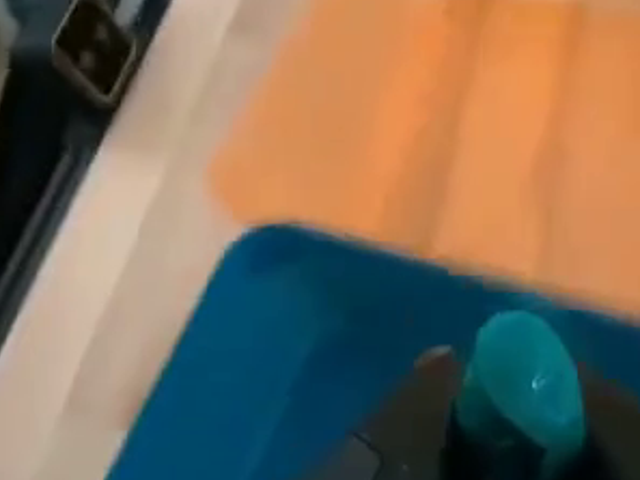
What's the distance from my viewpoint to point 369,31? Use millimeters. 338
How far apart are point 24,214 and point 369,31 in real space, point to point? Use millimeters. 195
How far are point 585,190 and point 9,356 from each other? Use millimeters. 265
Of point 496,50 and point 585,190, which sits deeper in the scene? point 496,50
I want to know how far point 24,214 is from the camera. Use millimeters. 372
